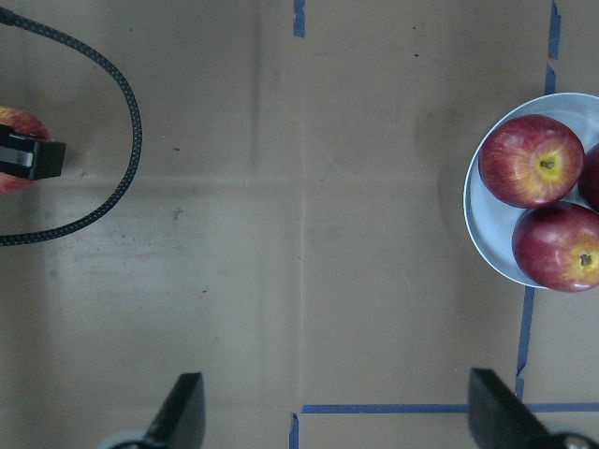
Would the hand remain short of the plate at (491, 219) following a 33 centimeters forward move along its axis?
Nope.

What is the two-direction offset between the gripper axis and the plate, in cm? Reply in plain English.
The end effector points straight at the plate after shifting 16.9 centimeters right and 4.0 centimeters up.

Tell me how the hand must move, in its own frame, to be at the apple at (531, 158). Report lengths in cm. Reply in plain English.
The three-part move needed to put the fingertips on the apple at (531, 158) is 17.0 centimeters right, 9.4 centimeters up and 19.3 centimeters forward.

